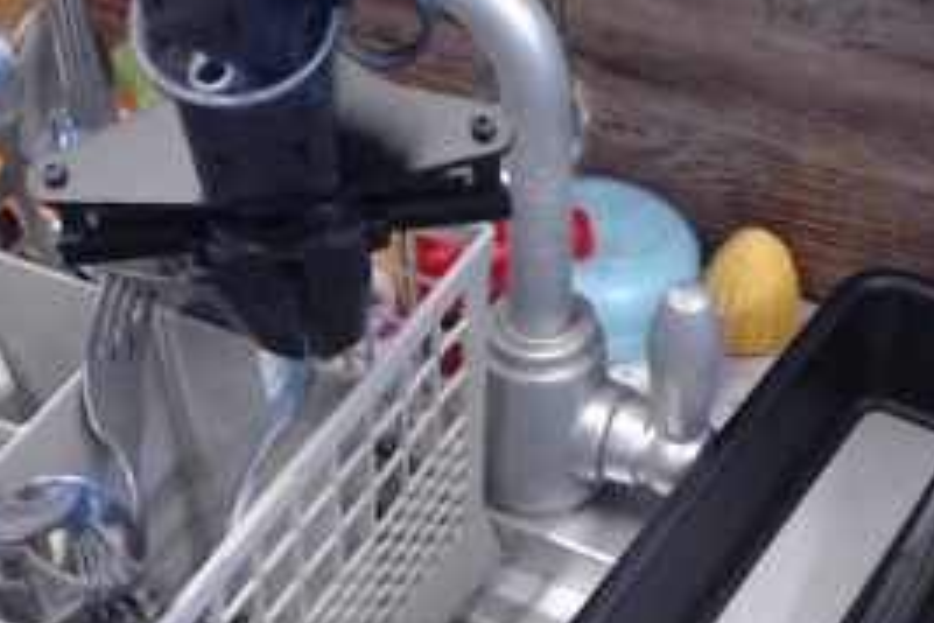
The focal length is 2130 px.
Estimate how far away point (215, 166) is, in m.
0.437
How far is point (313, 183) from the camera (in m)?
0.446
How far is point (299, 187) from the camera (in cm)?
44.6
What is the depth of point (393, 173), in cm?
44.9
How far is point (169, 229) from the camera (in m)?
0.466
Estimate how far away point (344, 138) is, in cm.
45.3
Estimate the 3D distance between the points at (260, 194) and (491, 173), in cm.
5.1
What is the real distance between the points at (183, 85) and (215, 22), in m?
0.014
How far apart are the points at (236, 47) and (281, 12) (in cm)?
1.1
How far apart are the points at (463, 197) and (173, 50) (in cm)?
8.2
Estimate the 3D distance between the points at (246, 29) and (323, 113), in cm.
3.8
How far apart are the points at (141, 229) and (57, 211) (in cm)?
1.8
